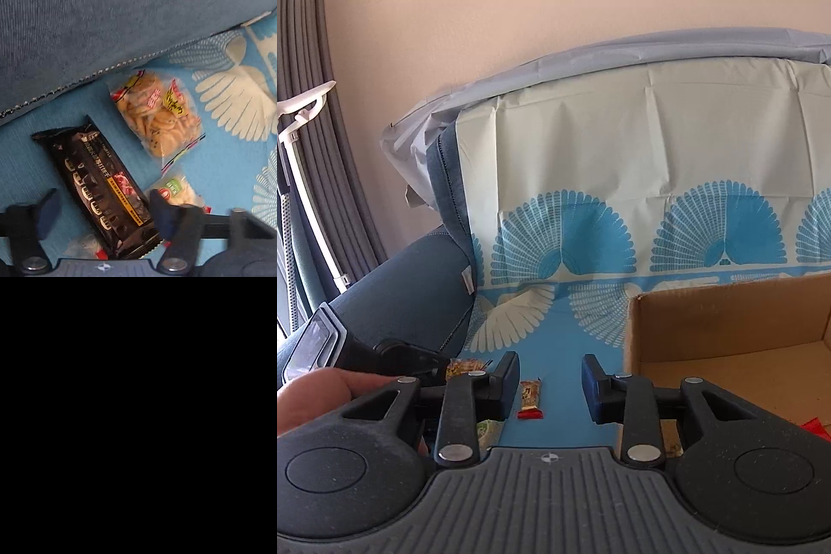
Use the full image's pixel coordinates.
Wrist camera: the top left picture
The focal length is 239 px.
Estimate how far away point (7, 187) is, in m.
0.16
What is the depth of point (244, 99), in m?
0.26
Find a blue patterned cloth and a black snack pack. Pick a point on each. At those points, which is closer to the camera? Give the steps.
Blue patterned cloth: pixel (218, 166), depth ≈ 26.2 cm
Black snack pack: pixel (100, 188), depth ≈ 16.2 cm
Compare the depths: 16.2 < 26.2
Closer to the camera: black snack pack
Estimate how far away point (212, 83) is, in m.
0.25
